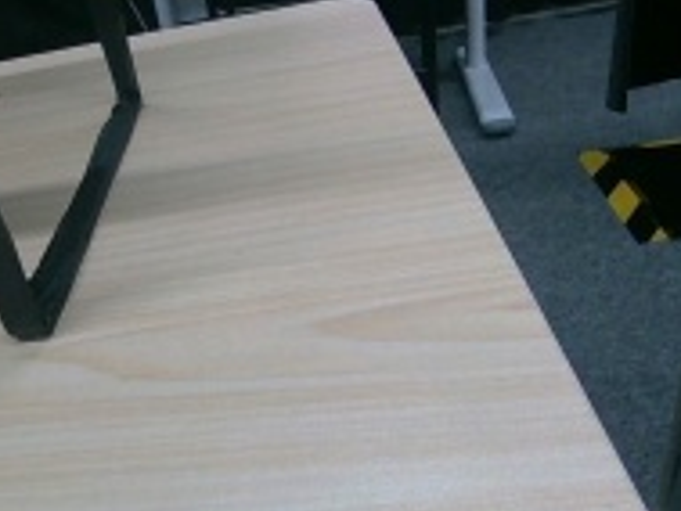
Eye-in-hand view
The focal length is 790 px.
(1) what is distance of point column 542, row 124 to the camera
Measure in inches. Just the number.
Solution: 69.7
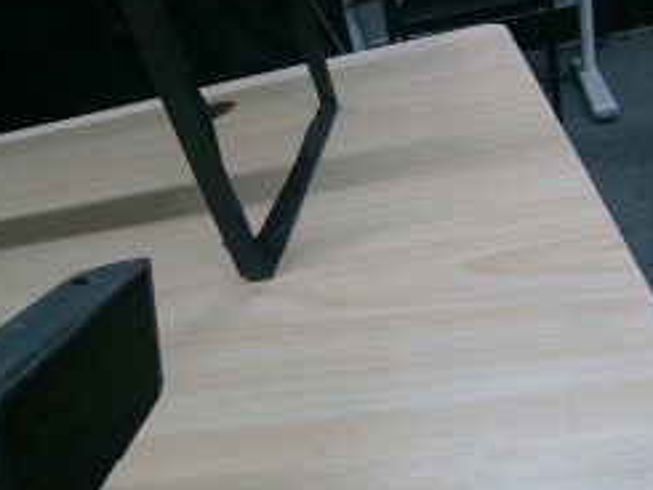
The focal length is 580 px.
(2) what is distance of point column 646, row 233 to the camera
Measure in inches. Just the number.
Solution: 44.7
